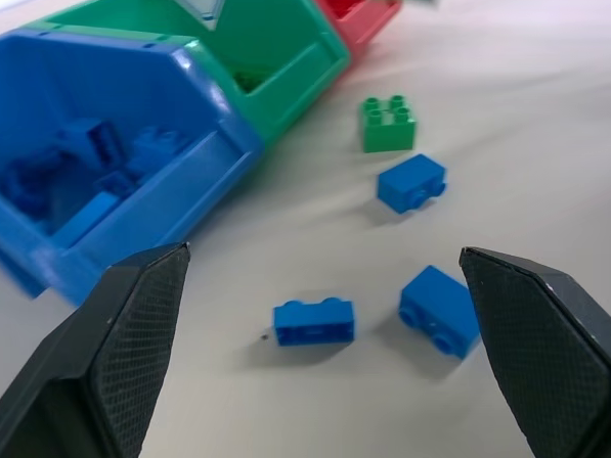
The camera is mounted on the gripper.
Q: Camera distance of the blue bin at (166, 181)?
A: Roughly 18.2 cm from the viewpoint.
Q: ok so pixel (364, 234) and pixel (33, 157), which one is further away from the camera in this shot
A: I'd go with pixel (33, 157).
Q: What's the distance from my viewpoint to pixel (144, 417)?
A: Roughly 7.2 cm from the viewpoint.
Q: How far is pixel (232, 166) from where the picture was taken?
A: About 20.6 cm.
Q: Could you work out the distance between the blue bin at (166, 181) and pixel (342, 232)?
A: Close to 9.0 cm.
Q: Given 59 cm, is pixel (6, 175) nearer the camera than that? True or false?
A: True.
